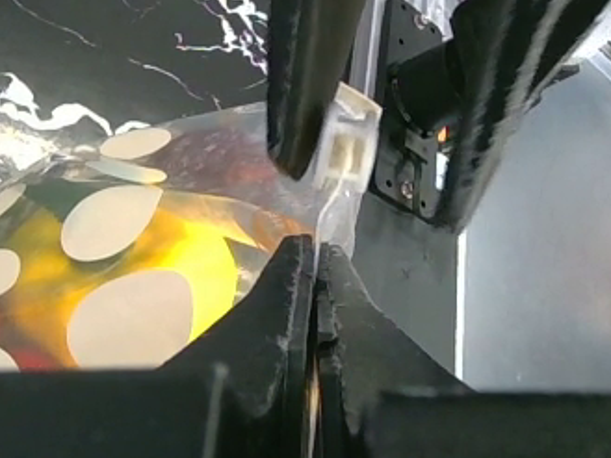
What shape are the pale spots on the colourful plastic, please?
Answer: They are rounded, like ovals or circles.
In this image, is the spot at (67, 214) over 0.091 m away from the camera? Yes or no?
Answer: Yes.
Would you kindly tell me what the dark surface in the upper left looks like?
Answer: Black with white marble-like veins
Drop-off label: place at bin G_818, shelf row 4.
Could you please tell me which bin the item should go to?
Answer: Bin G_818
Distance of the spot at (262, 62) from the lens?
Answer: 0.508 m or so.
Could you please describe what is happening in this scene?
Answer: A close-up view shows dark gripper fingers at a clear plastic bag with a zip-style slider on its edge. The bag has colourful yellow, green and red areas with pale rounded spots. Other black robotic parts are visible at the top, and a plain grey area is on the right.
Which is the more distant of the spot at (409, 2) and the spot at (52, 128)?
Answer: Farther: the spot at (409, 2)
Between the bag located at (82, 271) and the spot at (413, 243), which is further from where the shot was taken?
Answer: The farther one is the spot at (413, 243).
